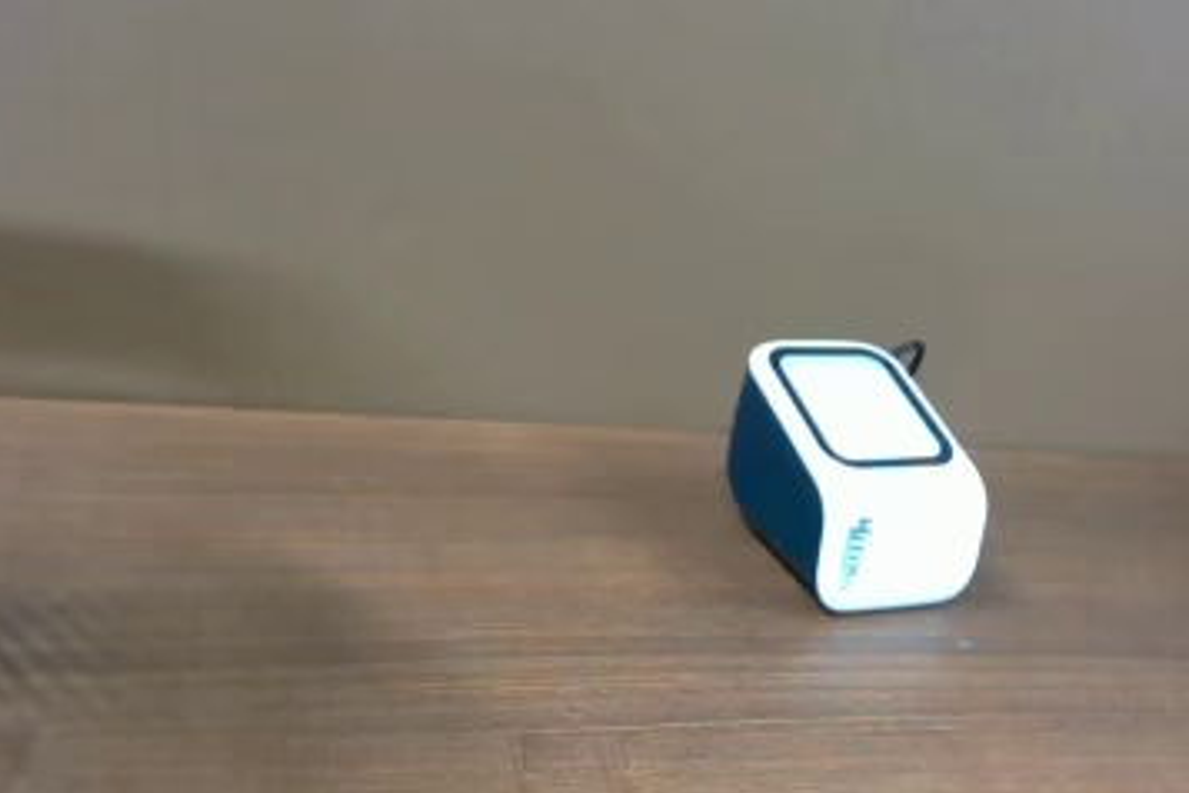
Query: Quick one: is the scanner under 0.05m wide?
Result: nope
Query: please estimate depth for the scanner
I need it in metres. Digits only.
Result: 0.474
